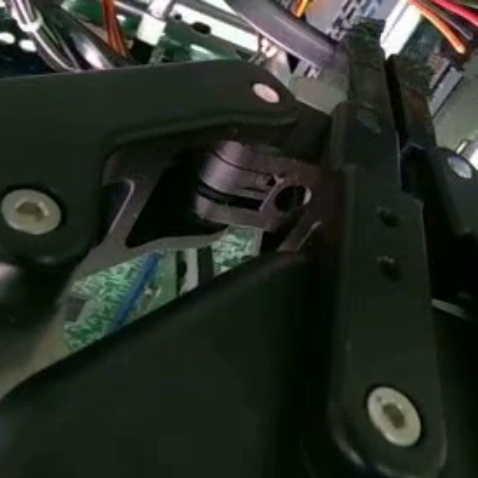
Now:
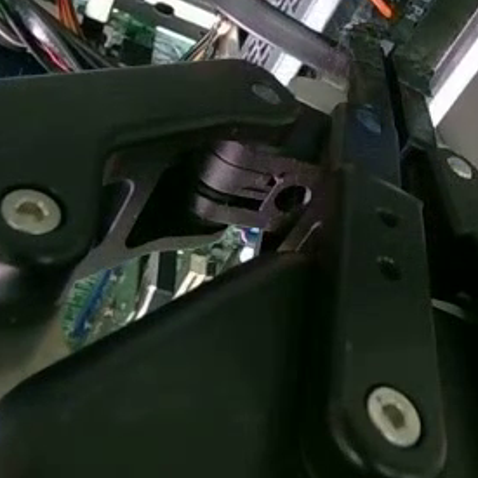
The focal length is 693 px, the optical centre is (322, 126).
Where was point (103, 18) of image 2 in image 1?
[154, 41]
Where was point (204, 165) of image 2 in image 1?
on the gripper
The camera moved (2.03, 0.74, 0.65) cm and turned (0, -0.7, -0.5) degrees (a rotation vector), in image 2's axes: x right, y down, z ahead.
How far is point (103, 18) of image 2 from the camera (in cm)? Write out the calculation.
Same point in image 1: (154, 41)
Lens distortion: small
Without the rotation = (154, 41) rotated by (0, 0.7, 0.5) degrees = (164, 40)
Parallax in x = 164 - 103 = 61 px
Pixels from centre = 164 - 322 = -158 px
Depth = (focal length * move right - pixels from centre * move ahead) / parallax = (693 * 2.03 - (-158) * 0.65) / 61 = (1406.79 - (-102.7)) / 61 = 1509.49 / 61 = 24.7 cm
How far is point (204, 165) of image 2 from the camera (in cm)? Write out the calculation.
Same point in image 1: it moves with the camera, so can't triangulate
Depth by eye ≈ 10.6 cm
